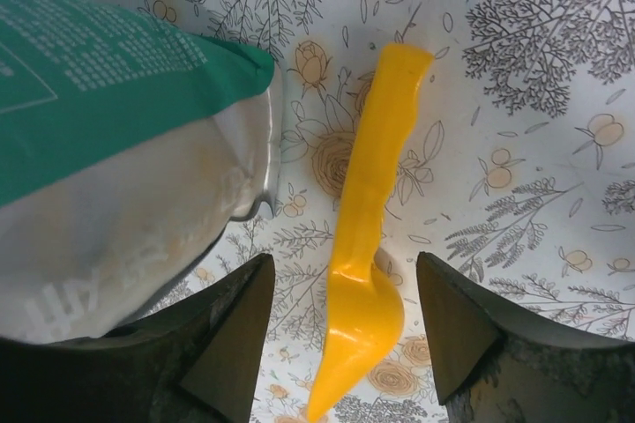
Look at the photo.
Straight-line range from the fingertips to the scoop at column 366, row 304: 5.5 cm.
